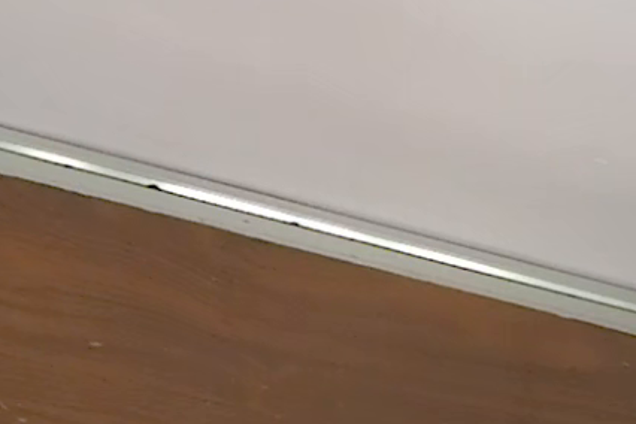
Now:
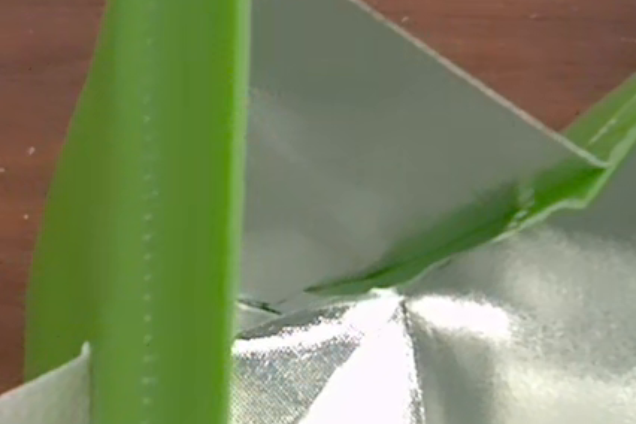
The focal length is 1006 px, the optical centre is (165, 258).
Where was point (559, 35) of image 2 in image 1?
out of view
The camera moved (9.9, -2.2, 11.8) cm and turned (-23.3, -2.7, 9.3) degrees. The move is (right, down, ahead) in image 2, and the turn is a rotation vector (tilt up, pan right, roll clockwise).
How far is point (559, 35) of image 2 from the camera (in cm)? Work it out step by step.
Same point in image 1: out of view, so can't triangulate
Estimated depth ≈ 44.0 cm
